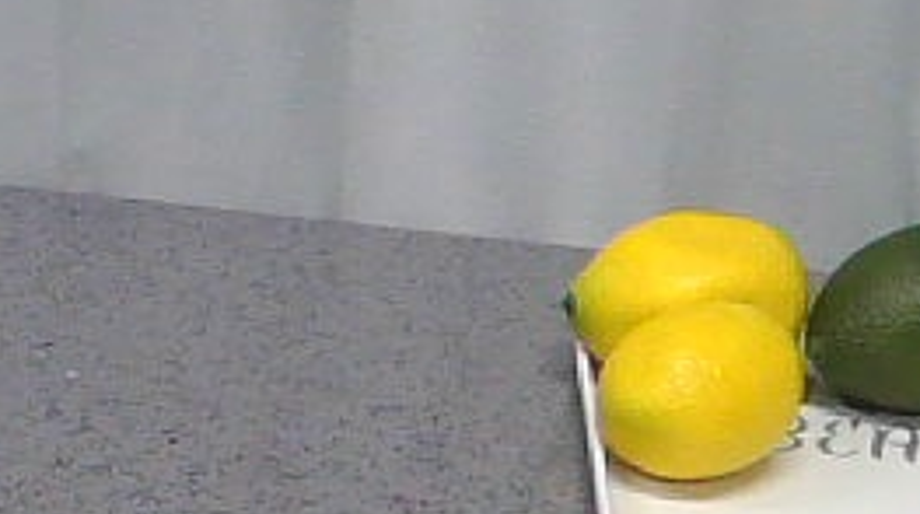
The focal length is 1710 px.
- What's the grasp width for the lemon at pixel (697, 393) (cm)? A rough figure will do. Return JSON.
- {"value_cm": 7}
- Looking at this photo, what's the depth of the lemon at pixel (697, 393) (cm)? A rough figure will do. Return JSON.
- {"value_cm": 54}
